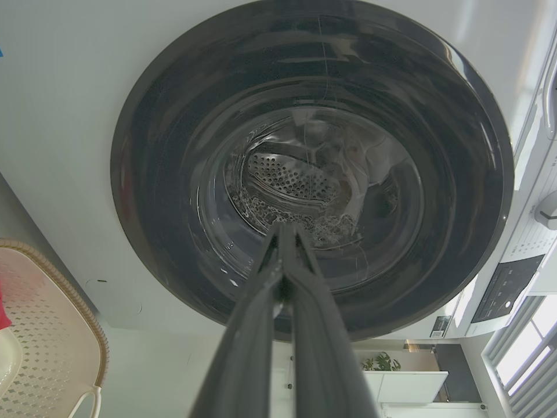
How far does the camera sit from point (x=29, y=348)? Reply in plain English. Around 15.5 in.
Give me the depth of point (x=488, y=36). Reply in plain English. Somewhere near 10.2 in.
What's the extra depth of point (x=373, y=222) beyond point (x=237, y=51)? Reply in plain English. 4.7 in farther.
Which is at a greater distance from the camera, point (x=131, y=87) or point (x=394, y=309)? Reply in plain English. Point (x=394, y=309) is further away.
